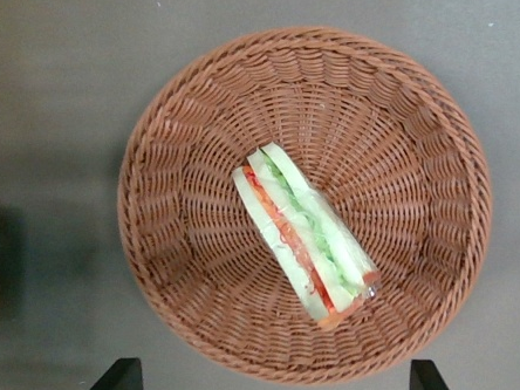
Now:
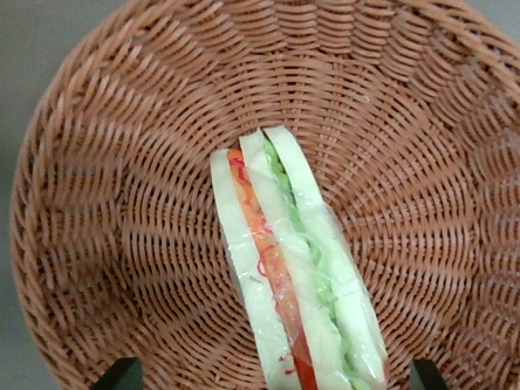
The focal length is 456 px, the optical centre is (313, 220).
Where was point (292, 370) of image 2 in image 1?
[313, 291]
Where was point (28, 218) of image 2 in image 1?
[135, 245]
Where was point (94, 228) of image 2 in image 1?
[172, 239]
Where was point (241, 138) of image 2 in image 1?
[248, 158]
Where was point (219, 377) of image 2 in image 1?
[279, 313]
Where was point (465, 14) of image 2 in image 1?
[366, 44]
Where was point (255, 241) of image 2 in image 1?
[275, 224]
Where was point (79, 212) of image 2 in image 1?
[160, 232]
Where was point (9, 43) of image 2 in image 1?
[80, 134]
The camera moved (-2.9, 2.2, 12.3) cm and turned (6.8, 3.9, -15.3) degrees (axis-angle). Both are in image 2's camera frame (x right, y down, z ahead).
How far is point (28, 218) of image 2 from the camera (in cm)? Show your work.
Same point in image 1: (135, 245)
Lens distortion: small
With the camera's turn undone = (135, 245) rotated by (-6.8, -3.9, 15.3) degrees = (89, 247)
Parallax in x = 89 − 28 = 61 px
Pixels from centre = 89 − 313 = -224 px
Depth = (focal length × move right − pixels from centre × move ahead) / parallax = (456 × (-2.9) − (-224) × 12.3) / 61 = (-1322.4 − (-2755.2)) / 61 = 1432.8 / 61 = 23.5 cm
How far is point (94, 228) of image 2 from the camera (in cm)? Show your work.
Same point in image 1: (172, 239)
Lens distortion: small
With the camera's turn undone = (172, 239) rotated by (-6.8, -3.9, 15.3) degrees = (129, 251)
Parallax in x = 129 − 94 = 35 px
Pixels from centre = 129 − 313 = -184 px
Depth = (focal length × move right − pixels from centre × move ahead) / parallax = (456 × (-2.9) − (-184) × 12.3) / 35 = (-1322.4 − (-2263.2)) / 35 = 940.8 / 35 = 26.9 cm
